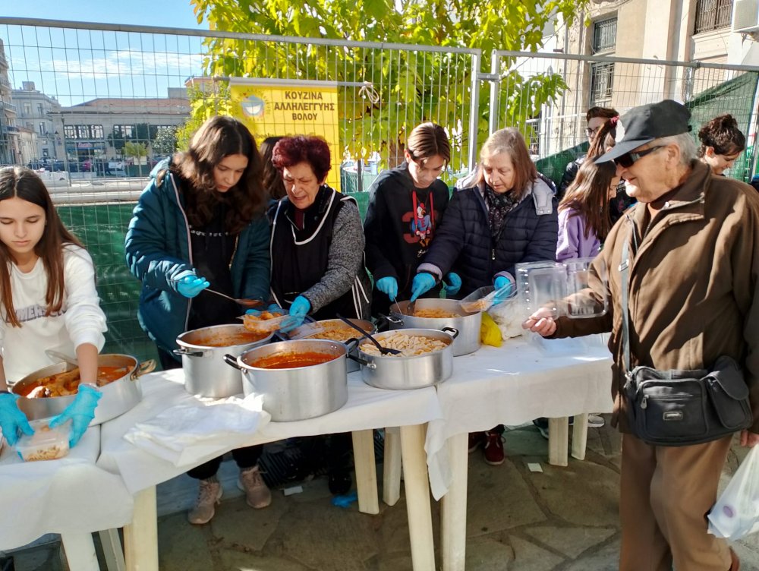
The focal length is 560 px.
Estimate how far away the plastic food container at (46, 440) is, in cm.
155.9
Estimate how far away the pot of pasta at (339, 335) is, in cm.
227.9
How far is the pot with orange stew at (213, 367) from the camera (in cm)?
189.6
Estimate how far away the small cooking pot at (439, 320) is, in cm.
230.7
